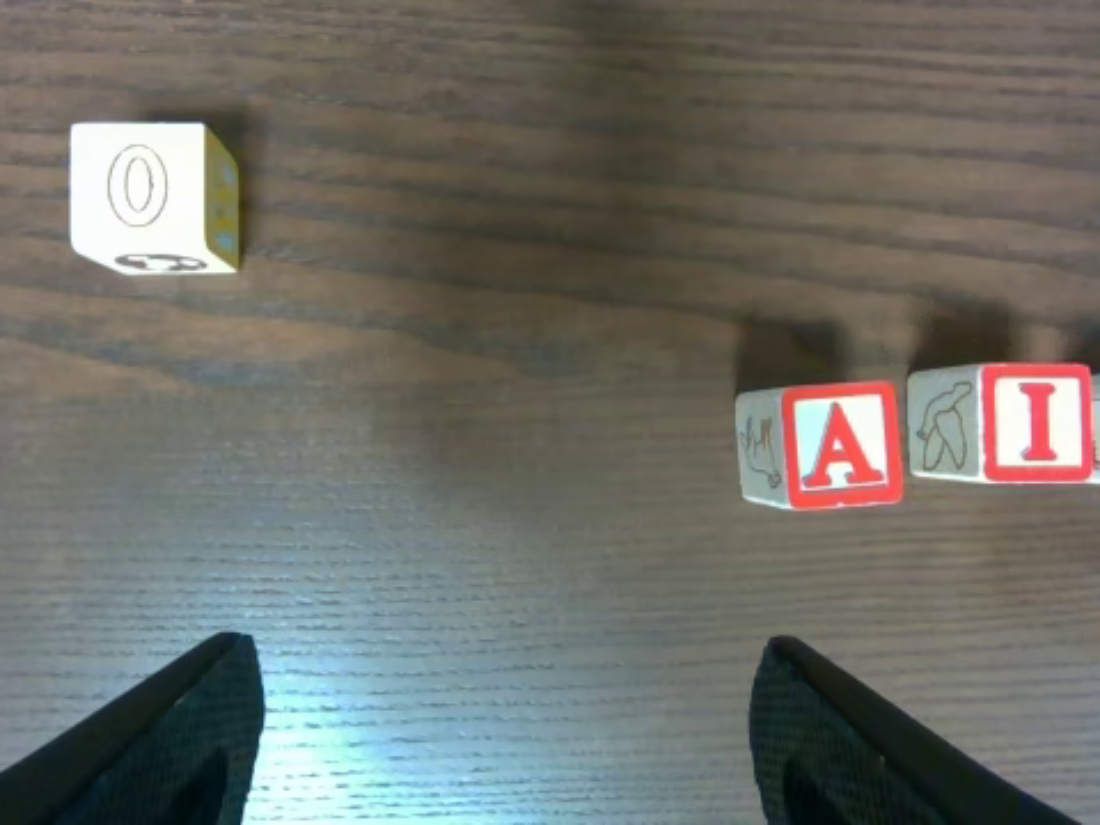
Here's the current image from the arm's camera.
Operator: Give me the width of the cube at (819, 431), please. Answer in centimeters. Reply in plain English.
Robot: The physical width of the cube at (819, 431) comes out to 3.9 cm.
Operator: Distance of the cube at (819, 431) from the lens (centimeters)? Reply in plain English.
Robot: From the lens, the cube at (819, 431) is about 18.0 cm away.
